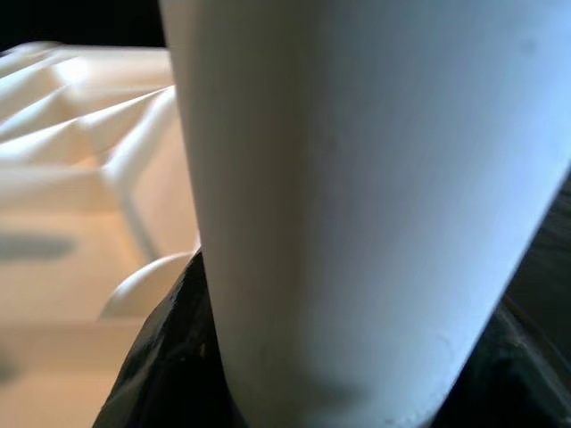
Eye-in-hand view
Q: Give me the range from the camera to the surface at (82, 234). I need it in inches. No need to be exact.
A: 9 in.
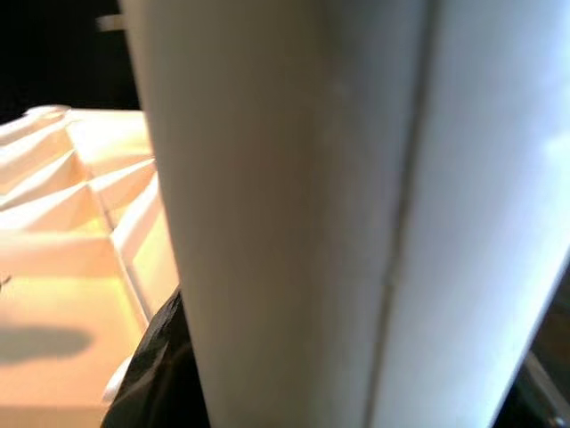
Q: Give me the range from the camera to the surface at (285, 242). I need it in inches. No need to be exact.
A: 2 in.
